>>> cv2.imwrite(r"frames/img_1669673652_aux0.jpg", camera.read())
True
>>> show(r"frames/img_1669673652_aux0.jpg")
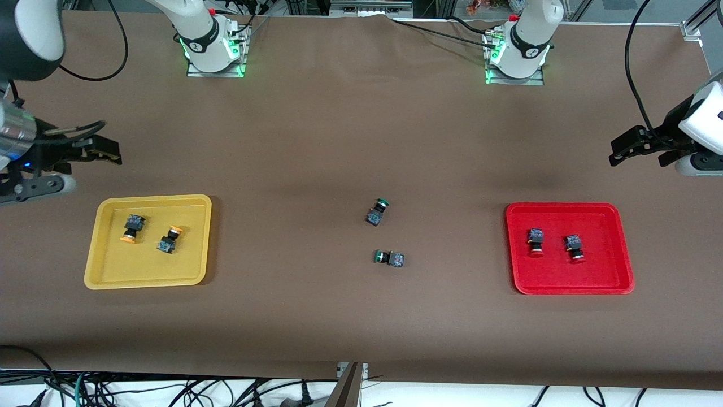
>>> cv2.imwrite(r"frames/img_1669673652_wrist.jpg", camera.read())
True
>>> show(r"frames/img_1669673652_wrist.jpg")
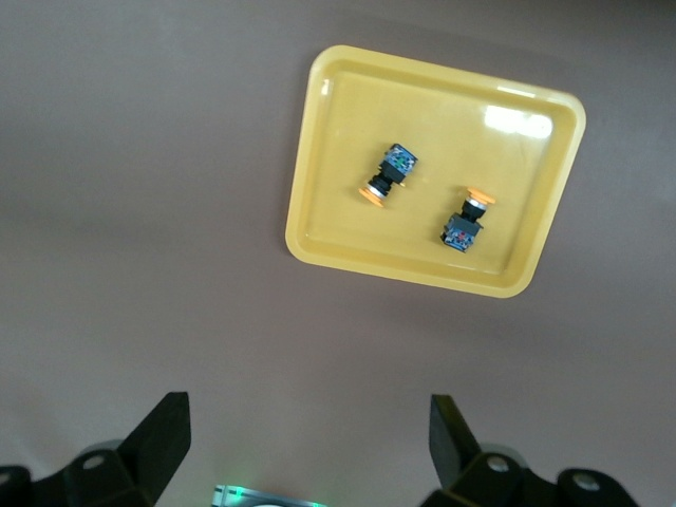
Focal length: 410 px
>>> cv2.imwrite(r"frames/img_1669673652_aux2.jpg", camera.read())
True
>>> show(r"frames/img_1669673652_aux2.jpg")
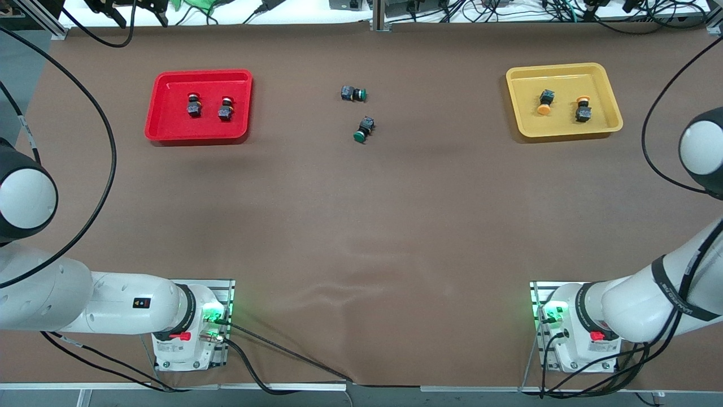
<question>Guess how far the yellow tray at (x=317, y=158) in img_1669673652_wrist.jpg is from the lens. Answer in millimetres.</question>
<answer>Around 524 mm.</answer>
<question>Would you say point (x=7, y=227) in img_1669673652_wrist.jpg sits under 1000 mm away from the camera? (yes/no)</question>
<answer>Yes.</answer>
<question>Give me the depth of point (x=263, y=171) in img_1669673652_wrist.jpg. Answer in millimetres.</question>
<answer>Around 529 mm.</answer>
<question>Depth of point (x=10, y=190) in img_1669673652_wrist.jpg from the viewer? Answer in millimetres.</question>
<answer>Around 536 mm.</answer>
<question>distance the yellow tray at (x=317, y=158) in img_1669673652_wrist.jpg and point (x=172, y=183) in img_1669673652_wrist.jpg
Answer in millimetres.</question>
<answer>Around 193 mm.</answer>
